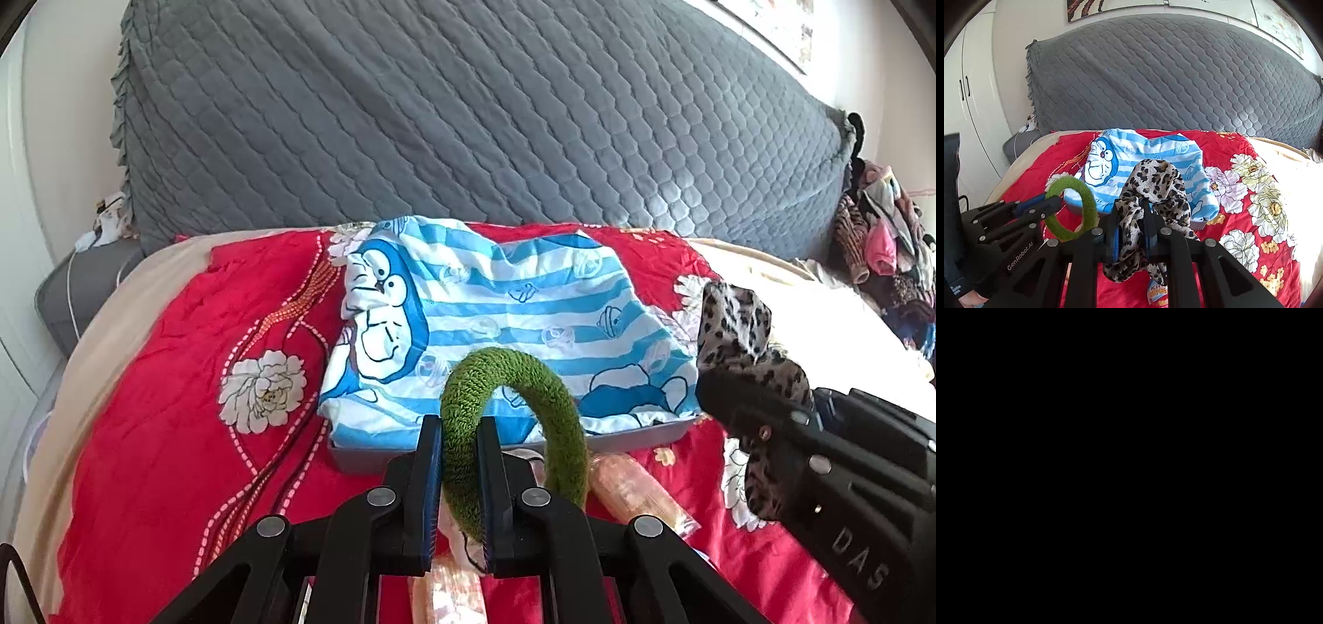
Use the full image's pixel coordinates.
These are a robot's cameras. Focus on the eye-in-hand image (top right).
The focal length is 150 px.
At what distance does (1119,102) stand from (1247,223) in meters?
0.638

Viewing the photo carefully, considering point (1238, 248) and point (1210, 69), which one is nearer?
point (1238, 248)

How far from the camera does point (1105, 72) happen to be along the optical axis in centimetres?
54.2

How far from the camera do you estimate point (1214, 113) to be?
0.545 m

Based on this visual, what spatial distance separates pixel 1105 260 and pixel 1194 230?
0.243 m

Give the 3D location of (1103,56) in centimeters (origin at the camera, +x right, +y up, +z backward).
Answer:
(-12.9, 48.4, -50.8)

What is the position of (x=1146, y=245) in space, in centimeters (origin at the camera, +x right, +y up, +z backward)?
(0.7, -4.1, -6.7)

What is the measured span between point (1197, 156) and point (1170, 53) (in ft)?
1.484

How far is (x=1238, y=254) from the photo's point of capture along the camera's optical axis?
172 millimetres

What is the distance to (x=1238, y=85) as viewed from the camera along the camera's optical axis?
0.447 metres

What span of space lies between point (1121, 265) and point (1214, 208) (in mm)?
195

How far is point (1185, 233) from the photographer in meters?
0.088

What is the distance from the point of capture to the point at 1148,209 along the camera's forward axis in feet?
0.318

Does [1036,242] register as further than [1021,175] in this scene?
No

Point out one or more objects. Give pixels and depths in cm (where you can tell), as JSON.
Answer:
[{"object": "leopard-print scrunchie", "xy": [1155, 180], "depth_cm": 11.9}, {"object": "small colourful packet", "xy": [1157, 292]}]

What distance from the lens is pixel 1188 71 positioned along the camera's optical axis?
1.578 feet

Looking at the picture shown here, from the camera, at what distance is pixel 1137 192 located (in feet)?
0.374

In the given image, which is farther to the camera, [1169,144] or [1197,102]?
[1197,102]
